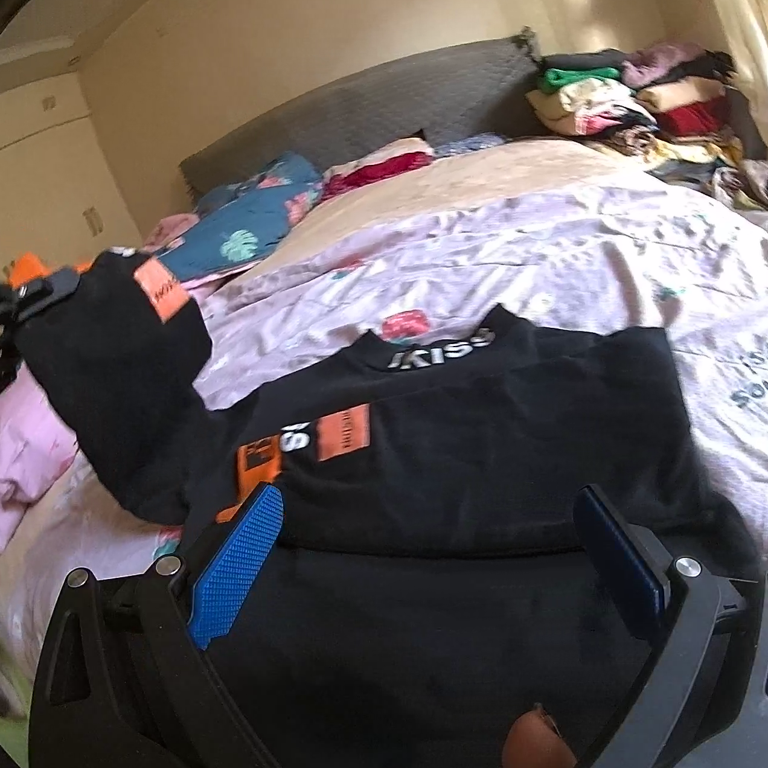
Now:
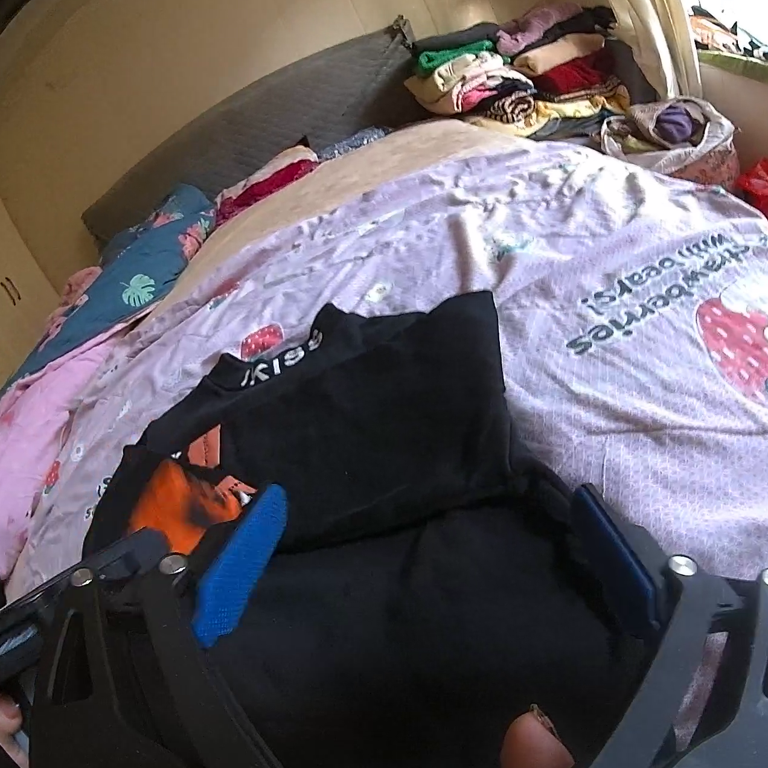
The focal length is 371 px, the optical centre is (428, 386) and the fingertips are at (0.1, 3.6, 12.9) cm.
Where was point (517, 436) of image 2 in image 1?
[705, 472]
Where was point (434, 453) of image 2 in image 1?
[631, 475]
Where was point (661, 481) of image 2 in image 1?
out of view
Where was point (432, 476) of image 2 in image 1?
[631, 497]
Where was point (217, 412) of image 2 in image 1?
[360, 389]
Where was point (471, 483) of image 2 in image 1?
[671, 510]
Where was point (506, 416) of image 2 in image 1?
[696, 452]
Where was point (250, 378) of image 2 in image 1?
[404, 361]
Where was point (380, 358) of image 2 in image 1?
[563, 372]
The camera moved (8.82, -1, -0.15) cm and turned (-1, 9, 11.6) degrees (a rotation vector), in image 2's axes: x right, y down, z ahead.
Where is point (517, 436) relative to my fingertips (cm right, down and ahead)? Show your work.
In image 1: (705, 472)
Lens distortion: too large to triangulate
Estimated depth ≈ 18.6 cm
Right of the camera ≈ 4.6 cm
Down from the camera ≈ 2.6 cm
From the fingertips = (right, down, depth) − fingertips = (4.6, 2.6, 18.6) − (0.1, 3.6, 12.9) = (4.5, -1.0, 5.7) cm
Would the fingertips close on that exact spot? no
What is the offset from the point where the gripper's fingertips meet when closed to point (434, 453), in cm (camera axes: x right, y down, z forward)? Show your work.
In image 1: (631, 475)
Lens distortion: too large to triangulate
Estimated depth ≈ 19.9 cm
Right of the camera = (x − centre x) × depth ÷ focal length = (434 − 428) × 19.9 ÷ 371 = 0.3 cm
Down from the camera = (y − centre y) × depth ÷ focal length = (453 − 386) × 19.9 ÷ 371 = 3.6 cm
From the fingertips = (right, down, depth) − fingertips = (0.3, 3.6, 19.9) − (0.1, 3.6, 12.9) = (0.2, 0.0, 7.0) cm
Would the fingertips close on that exact spot? no
